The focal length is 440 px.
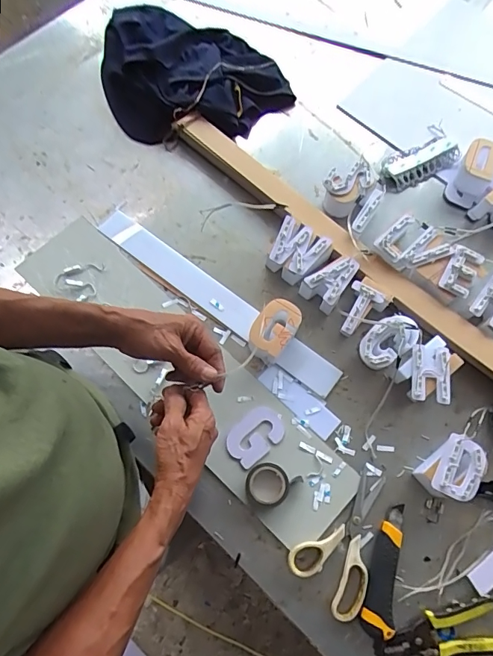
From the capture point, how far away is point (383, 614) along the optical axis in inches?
21.10

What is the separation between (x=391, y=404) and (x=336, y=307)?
0.17 meters

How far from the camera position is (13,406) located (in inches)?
14.60

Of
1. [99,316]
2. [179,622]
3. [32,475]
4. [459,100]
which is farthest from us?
[179,622]

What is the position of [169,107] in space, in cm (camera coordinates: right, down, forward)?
(-13.0, -37.4, 75.8)

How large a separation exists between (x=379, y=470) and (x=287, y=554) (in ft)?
0.56

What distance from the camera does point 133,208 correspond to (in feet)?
2.41

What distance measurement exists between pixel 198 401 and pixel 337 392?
24.0cm

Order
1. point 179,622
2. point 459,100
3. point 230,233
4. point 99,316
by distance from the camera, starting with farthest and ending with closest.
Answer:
1. point 179,622
2. point 459,100
3. point 230,233
4. point 99,316

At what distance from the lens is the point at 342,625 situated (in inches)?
21.55

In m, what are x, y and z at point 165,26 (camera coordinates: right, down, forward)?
(-0.146, -0.544, 0.813)

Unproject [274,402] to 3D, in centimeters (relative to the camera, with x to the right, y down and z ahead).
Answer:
(4.1, 11.1, 63.8)

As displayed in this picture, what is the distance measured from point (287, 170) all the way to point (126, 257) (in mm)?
323

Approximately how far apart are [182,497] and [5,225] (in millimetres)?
546

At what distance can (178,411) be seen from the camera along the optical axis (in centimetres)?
48.6

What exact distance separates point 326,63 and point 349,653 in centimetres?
96.2

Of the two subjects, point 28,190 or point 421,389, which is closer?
point 421,389

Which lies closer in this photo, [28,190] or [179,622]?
[28,190]

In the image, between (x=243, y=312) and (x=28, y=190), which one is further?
(x=28, y=190)

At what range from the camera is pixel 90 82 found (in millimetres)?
836

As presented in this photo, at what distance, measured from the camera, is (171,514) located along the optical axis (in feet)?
1.41

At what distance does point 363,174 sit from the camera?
0.71 meters

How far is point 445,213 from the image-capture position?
77.4 cm
